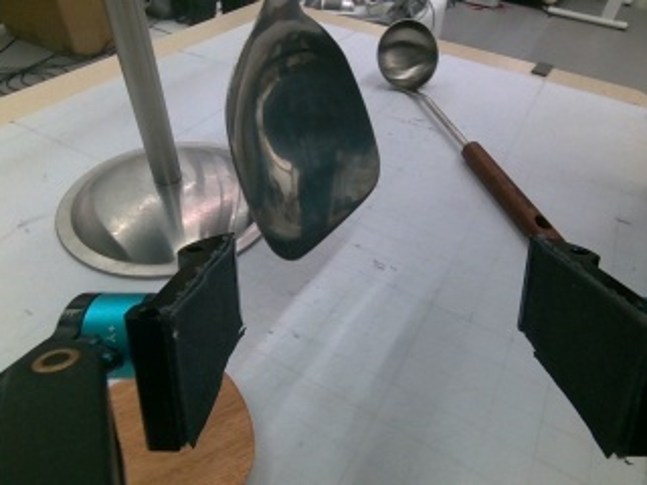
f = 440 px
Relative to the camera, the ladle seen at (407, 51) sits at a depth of 45.1 cm.
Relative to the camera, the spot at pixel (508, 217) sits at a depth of 32.0 cm.
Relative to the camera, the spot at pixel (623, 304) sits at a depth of 7.0 cm.
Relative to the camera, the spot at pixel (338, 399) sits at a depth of 21.3 cm.
